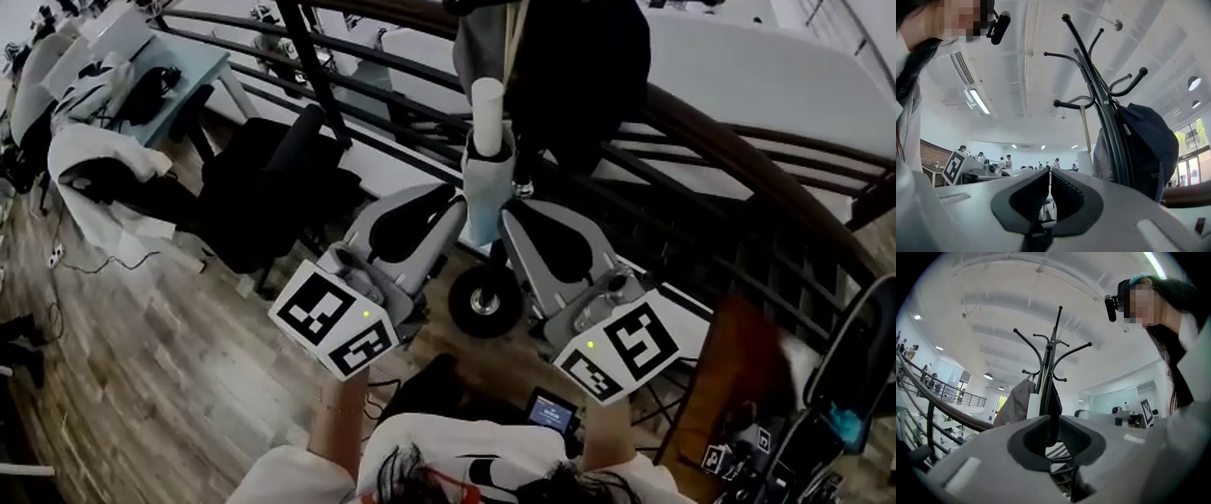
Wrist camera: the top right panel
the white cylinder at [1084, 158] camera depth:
19 cm
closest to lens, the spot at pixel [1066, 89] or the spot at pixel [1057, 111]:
The spot at pixel [1066, 89]
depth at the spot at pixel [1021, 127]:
391 cm
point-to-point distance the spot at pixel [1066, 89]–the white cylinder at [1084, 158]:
311 cm
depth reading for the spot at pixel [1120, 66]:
218 cm
